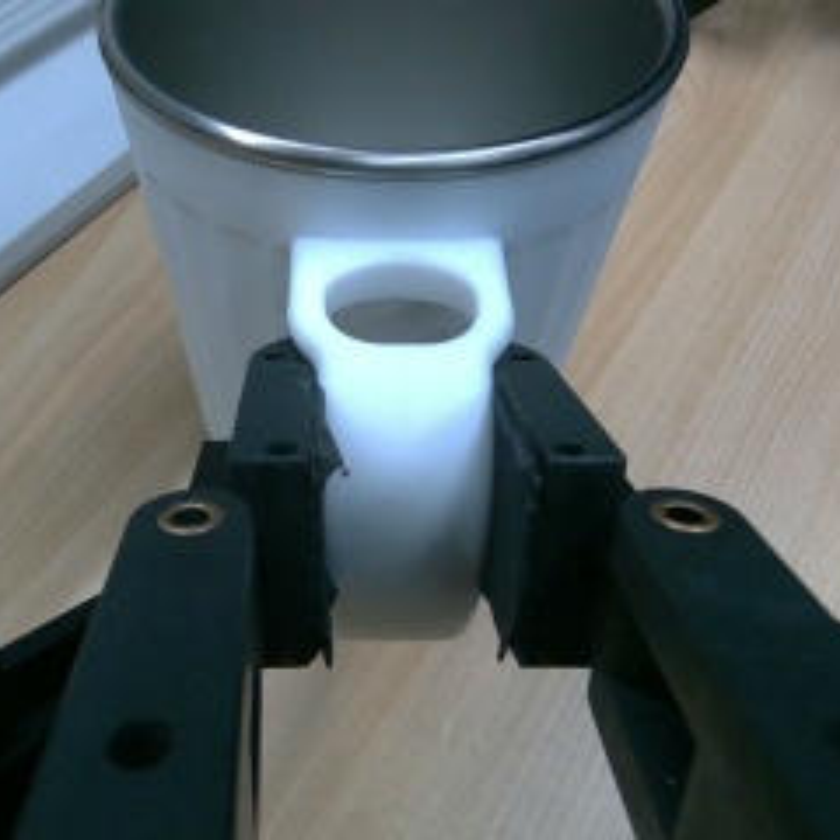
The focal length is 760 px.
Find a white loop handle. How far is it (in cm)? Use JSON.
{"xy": [425, 435], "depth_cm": 8.6}
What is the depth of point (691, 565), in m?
0.067
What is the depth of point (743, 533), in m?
0.072
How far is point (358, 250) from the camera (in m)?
0.096
